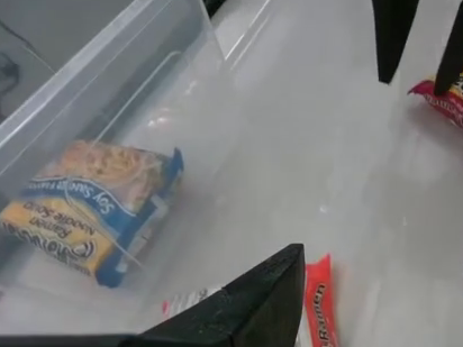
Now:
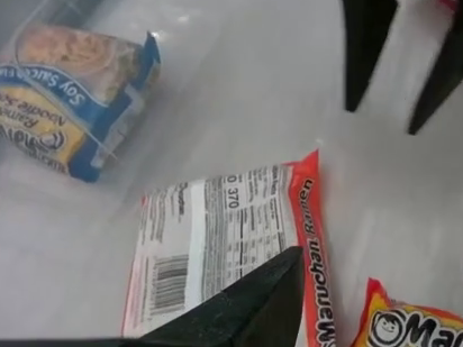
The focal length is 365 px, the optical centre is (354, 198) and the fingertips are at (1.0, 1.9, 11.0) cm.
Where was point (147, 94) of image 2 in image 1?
[171, 201]
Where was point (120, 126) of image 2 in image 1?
[145, 231]
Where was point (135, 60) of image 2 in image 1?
[162, 172]
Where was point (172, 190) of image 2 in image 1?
[192, 297]
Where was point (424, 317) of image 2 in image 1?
out of view
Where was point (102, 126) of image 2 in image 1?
[128, 234]
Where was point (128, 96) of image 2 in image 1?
[154, 204]
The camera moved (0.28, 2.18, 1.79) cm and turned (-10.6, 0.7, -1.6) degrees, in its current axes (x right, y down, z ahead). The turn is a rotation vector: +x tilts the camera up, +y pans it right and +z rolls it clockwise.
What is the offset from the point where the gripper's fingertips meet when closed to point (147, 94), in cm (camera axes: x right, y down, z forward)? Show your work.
Same point in image 1: (171, 201)
Lens distortion: small
With the camera's turn undone = (171, 201) rotated by (10.6, -0.7, 1.6) degrees = (163, 127)
Disparity in y = 127 - 94 = 33 px
Pixels from centre = 127 - 198 = -71 px
Depth = (focal length · move down - pixels from centre · move ahead) / disparity = (365 · 2.18 - (-71) · 1.79) / 33 = (795.7 - (-127.09)) / 33 = 922.79 / 33 = 28.0 cm
Right of the camera = (x - centre x) · depth / focal length = (147 - 354) · 28.0 / 365 = -15.9 cm
Down from the camera = (y - centre y) · depth / focal length = (94 - 198) · 28.0 / 365 = -8.0 cm
Offset = (right, down, depth) - fingertips = (-15.9, -8.0, 28.0) - (1.0, 1.9, 11.0) = (-16.9, -9.9, 17.0) cm
Would the fingertips close on that exact spot? no
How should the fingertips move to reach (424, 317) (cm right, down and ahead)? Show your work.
Same point in image 1: out of view, so can't triangulate
Depth ≈ 16.5 cm
Right of the camera = (x - centre x) · depth / focal length = (424 - 354) · 16.5 / 365 = 3.2 cm
Down from the camera = (y - centre y) · depth / focal length = (317 - 198) · 16.5 / 365 = 5.4 cm
Offset = (right, down, depth) - fingertips = (3.2, 5.4, 16.5) - (1.0, 1.9, 11.0) = (2.2, 3.5, 5.5) cm
Would the fingertips close on that exact spot? no
